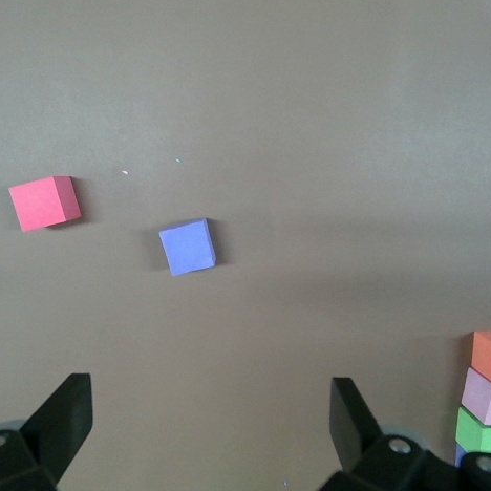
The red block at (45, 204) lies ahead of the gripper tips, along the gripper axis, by 366 millimetres.
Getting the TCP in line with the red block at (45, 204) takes 238 millimetres left and 82 millimetres up.
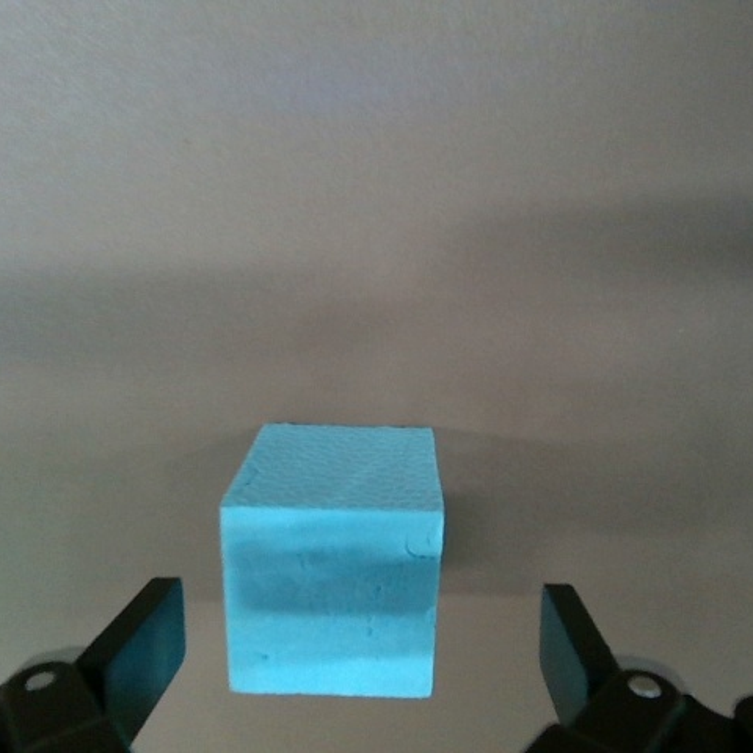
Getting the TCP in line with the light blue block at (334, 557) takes 7 millimetres left and 17 millimetres up.
